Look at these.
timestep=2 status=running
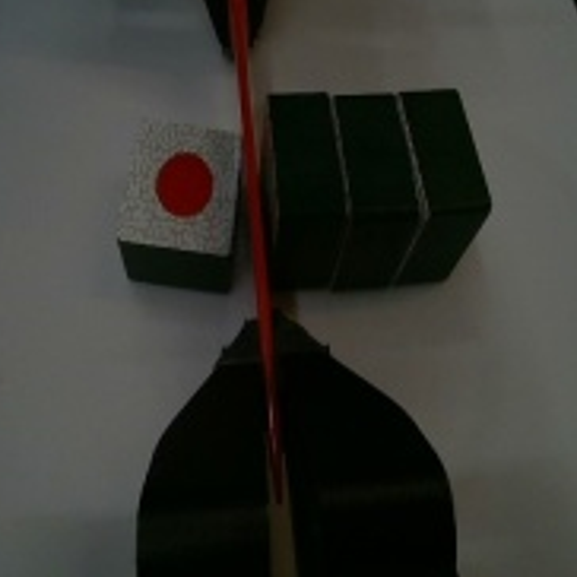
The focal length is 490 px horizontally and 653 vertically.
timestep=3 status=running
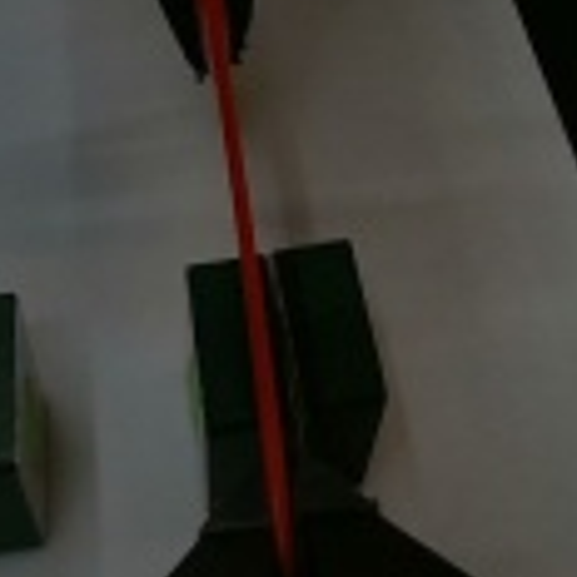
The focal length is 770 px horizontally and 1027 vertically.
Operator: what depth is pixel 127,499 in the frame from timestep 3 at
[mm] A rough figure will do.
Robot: 212
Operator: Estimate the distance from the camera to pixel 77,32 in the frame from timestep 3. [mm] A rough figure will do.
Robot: 295
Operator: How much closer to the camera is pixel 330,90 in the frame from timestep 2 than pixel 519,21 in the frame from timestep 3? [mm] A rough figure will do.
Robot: 104
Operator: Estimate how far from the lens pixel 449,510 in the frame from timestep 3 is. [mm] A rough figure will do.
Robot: 219
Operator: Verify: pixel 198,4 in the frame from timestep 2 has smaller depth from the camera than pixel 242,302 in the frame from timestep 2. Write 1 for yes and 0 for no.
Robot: 0
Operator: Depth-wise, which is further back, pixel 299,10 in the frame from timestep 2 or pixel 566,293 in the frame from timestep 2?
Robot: pixel 299,10 in the frame from timestep 2
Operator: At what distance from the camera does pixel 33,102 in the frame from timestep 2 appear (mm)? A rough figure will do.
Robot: 191
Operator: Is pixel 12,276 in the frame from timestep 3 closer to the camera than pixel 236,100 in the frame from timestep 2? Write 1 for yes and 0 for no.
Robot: 0
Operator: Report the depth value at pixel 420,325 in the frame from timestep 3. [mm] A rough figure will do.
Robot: 247
